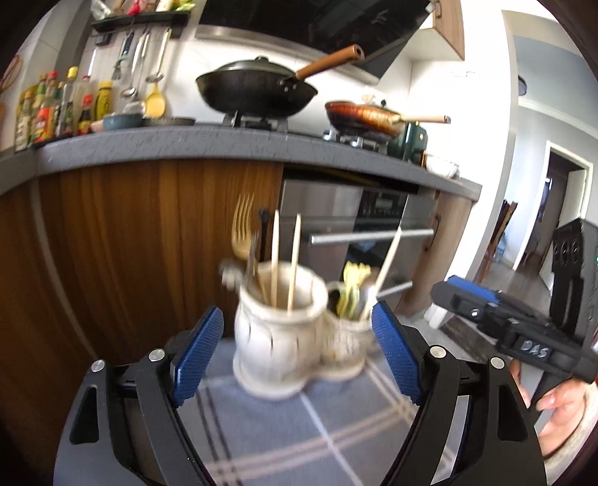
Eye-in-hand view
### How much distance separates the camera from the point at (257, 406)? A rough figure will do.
23 centimeters

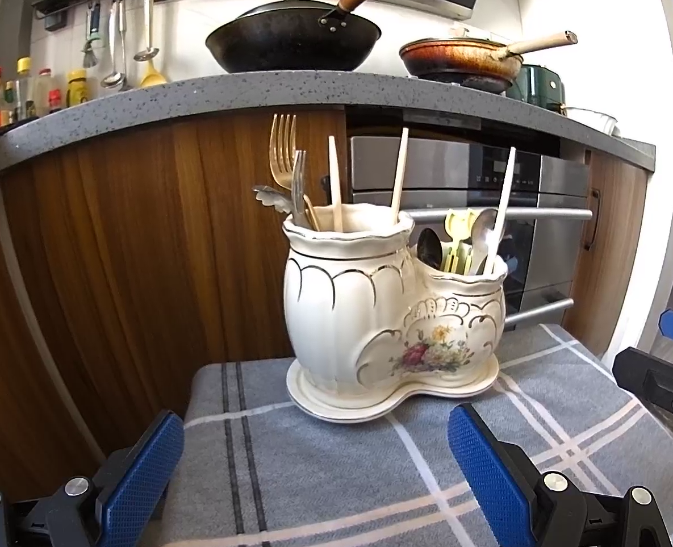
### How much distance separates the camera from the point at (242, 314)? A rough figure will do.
47 centimeters

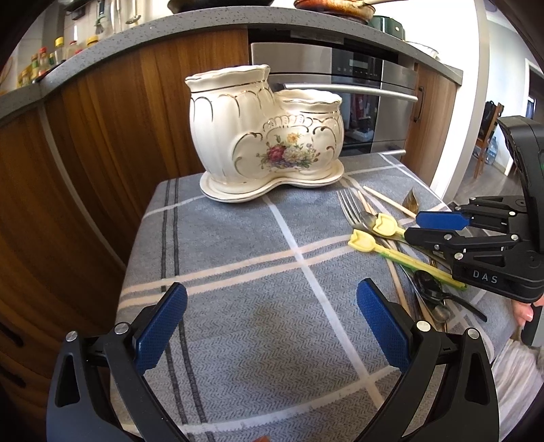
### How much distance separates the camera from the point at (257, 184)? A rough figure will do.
23 centimeters

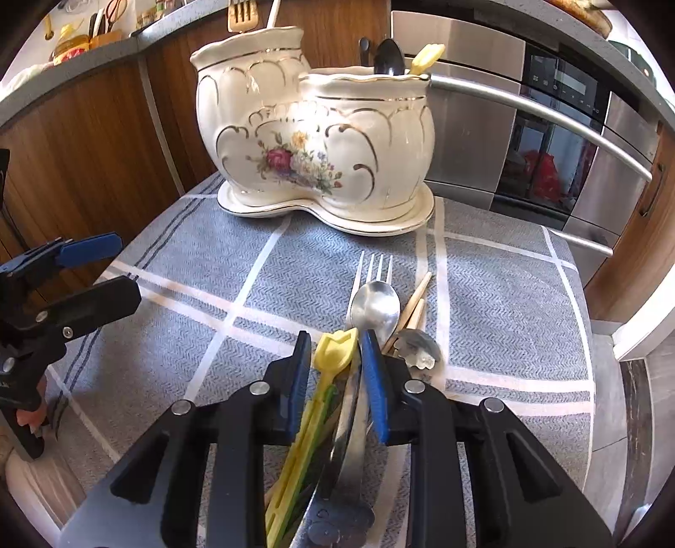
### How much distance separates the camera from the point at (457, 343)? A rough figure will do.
13 centimeters

